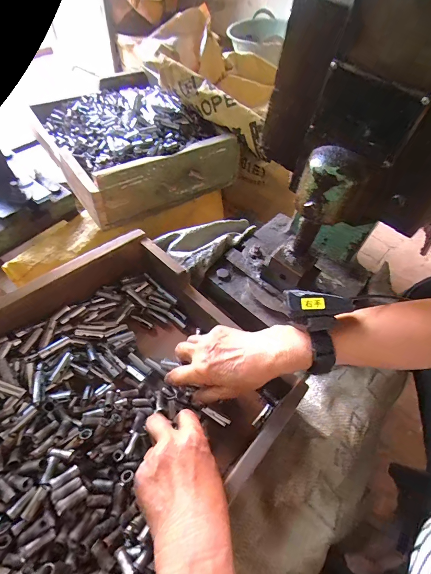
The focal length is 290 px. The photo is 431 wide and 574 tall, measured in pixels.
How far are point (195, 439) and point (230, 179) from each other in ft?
1.857

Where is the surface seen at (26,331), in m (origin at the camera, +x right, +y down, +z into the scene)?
(-0.240, 0.056, 0.374)

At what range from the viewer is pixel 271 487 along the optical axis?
35.5 centimetres

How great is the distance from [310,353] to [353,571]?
1.199 ft

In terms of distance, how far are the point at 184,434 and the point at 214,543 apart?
8.7 centimetres

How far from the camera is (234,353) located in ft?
1.103

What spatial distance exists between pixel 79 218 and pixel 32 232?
3.52 inches

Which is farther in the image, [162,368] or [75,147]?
[75,147]

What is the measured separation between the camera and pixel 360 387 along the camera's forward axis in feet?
1.397

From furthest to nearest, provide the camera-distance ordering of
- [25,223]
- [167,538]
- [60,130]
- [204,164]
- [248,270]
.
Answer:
[60,130] → [204,164] → [25,223] → [248,270] → [167,538]

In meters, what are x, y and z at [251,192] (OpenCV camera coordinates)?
(0.091, -0.241, 0.752)

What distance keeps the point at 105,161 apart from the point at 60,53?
5.732 feet

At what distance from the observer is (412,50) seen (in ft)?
0.733

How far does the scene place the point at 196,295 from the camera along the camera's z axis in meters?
0.437

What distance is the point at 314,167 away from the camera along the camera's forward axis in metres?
0.300

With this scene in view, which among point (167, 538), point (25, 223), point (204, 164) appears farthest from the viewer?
point (204, 164)

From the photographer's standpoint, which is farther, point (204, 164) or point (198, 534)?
point (204, 164)

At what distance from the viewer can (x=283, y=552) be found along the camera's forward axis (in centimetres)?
31.4

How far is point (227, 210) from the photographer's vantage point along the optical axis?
2.865ft

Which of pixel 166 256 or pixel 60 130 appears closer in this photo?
pixel 166 256

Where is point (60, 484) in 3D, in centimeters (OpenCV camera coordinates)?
(-14.2, 18.2, 27.2)

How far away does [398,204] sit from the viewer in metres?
0.292

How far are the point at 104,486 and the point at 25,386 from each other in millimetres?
142
